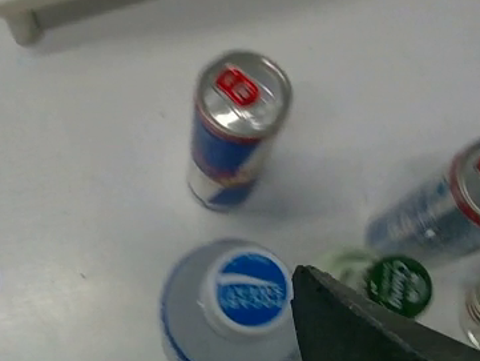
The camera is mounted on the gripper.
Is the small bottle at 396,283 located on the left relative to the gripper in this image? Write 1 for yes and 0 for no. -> 0
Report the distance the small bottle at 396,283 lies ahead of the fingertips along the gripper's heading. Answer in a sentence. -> Along the gripper's pointing direction, the small bottle at 396,283 lies ahead of the fingertips by 0.033 metres.
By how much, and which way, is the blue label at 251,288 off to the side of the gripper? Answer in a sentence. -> The left/right displacement of the blue label at 251,288 relative to the tool tip is 0.035 metres right.
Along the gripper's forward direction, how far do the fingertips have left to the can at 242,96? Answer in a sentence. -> Ignoring sideways offset, the can at 242,96 is ahead of the fingertips along the gripper's axis by 0.143 metres.
